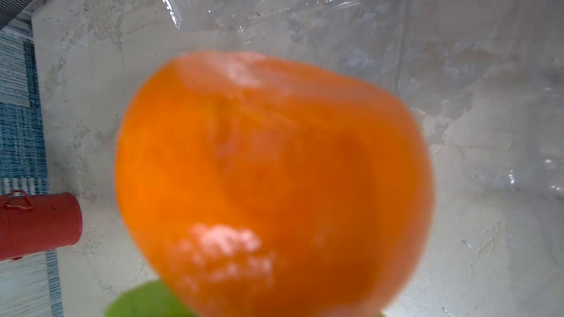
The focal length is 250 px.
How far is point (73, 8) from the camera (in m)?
0.429
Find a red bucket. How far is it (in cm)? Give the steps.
Location: (35, 223)
Edge pixels: (27, 195), (39, 252)
Size in pixels = √((39 - 27)² + (252 - 195)²) = 58 px
Actual size ≈ 8.8 cm
Depth = focal length × actual size / size in pixels = 250 × 8.8 / 58 = 37.9 cm
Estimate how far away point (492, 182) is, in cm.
18.6
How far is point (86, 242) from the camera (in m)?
0.449
